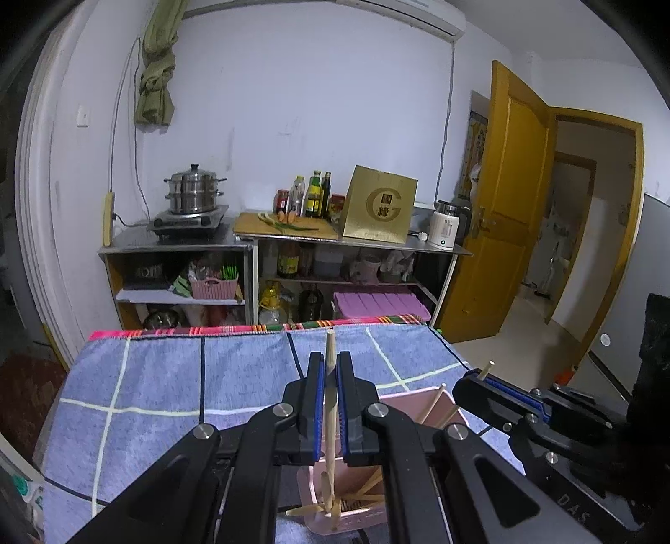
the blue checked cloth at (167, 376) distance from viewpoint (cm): 33.8
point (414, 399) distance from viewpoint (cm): 23.3
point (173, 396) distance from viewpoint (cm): 31.2
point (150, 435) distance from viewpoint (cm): 24.3
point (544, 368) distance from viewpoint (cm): 152.6
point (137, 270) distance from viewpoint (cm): 98.8
